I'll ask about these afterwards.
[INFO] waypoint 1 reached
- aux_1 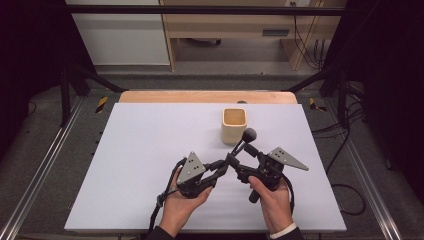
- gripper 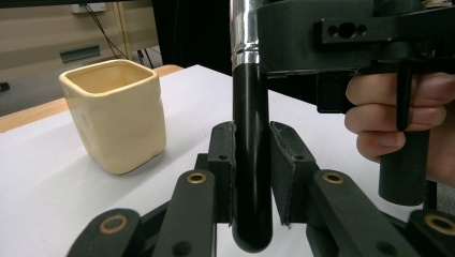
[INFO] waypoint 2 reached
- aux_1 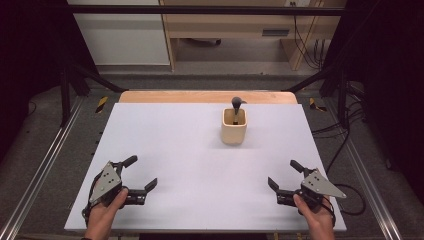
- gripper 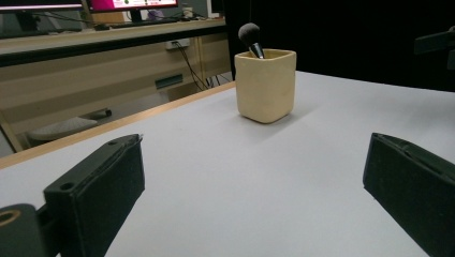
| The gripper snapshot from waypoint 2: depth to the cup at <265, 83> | 36.0 cm |
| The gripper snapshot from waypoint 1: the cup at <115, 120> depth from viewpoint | 23.3 cm |
